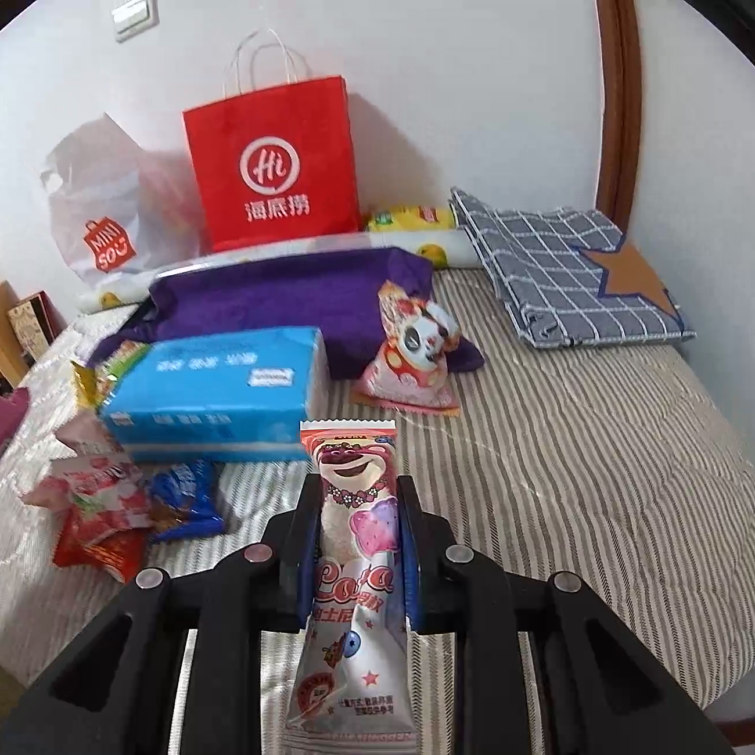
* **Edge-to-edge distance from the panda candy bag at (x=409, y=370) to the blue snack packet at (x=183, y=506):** 116 millimetres
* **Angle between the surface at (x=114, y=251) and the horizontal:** 81 deg
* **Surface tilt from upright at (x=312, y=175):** 1 deg
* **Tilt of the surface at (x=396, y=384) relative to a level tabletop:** 89 deg
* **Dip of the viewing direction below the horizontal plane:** 40 deg
